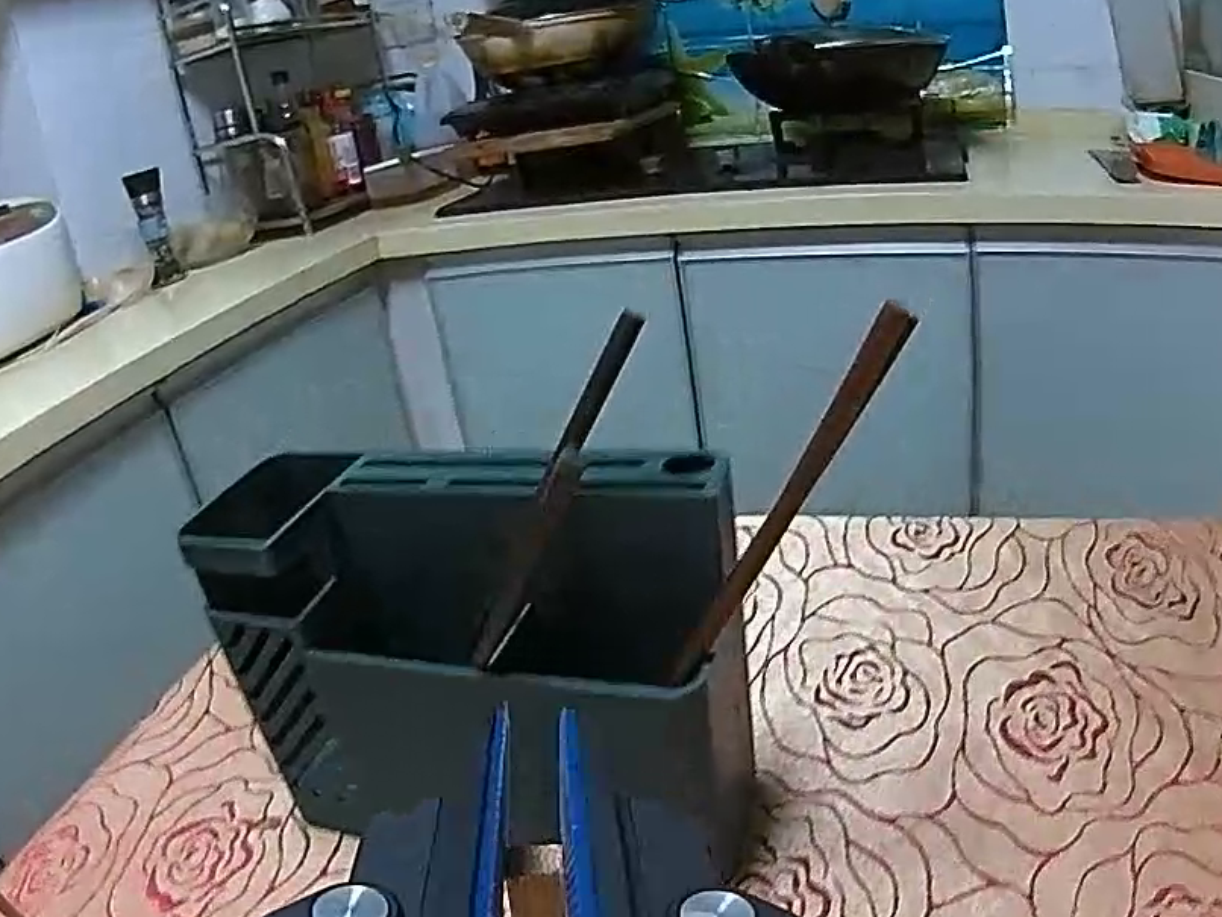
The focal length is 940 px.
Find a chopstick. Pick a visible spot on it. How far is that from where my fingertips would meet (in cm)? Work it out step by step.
Where the fingertips would meet: at (541, 763), depth ≈ 12.9 cm
Chopstick: at (561, 479), depth ≈ 31.7 cm
Forward = object depth - fingertip depth = 31.7 - 12.9 = 18.8 cm
Right of the fingertips ≈ 0.8 cm
Down from the fingertips ≈ -4.5 cm
Straight-line distance = √(forward² + right² + down²) = √(18.8² + 0.8² + (-4.5)²) = 19.3 cm
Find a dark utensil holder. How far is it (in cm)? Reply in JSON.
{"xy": [343, 575], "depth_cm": 38.0}
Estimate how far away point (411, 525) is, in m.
0.359
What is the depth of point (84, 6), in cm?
120.2
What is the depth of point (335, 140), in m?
1.547
